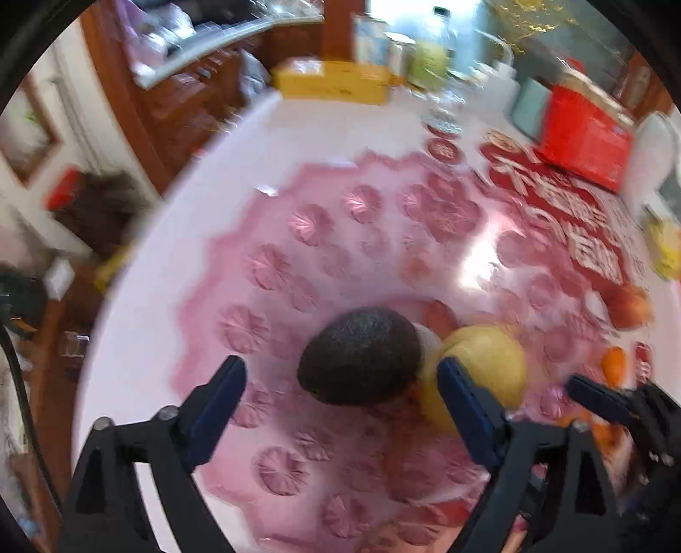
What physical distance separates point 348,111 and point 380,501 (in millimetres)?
448

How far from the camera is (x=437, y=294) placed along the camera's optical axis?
0.201 meters

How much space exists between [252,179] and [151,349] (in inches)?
7.91

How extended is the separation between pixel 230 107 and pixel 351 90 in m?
1.279

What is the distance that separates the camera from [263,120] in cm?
33.4

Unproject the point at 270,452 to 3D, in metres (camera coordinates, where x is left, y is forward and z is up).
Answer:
(0.036, 0.112, -0.091)

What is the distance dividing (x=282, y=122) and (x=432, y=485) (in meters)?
0.431

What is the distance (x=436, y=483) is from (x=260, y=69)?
1.882 m

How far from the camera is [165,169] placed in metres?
0.853

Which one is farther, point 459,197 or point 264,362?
point 459,197

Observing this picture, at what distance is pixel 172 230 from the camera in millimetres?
234

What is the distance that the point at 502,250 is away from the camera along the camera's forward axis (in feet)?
0.595

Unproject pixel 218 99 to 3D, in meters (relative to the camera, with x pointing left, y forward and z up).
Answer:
(0.656, 1.087, 0.976)

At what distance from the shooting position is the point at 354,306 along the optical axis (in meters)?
0.194

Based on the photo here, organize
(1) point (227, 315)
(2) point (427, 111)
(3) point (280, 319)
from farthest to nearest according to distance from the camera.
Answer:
(2) point (427, 111)
(3) point (280, 319)
(1) point (227, 315)

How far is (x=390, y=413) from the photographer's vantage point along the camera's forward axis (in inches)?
6.31

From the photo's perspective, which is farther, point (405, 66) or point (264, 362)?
point (405, 66)

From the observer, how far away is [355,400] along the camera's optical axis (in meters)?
0.121

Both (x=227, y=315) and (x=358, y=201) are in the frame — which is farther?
(x=358, y=201)

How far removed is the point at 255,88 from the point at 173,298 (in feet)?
5.138

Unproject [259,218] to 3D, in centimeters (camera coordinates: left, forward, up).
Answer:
(5.1, 16.1, 3.8)

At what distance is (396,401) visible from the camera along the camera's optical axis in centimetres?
16.4

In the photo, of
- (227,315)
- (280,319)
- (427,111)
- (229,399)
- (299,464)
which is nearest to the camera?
(229,399)
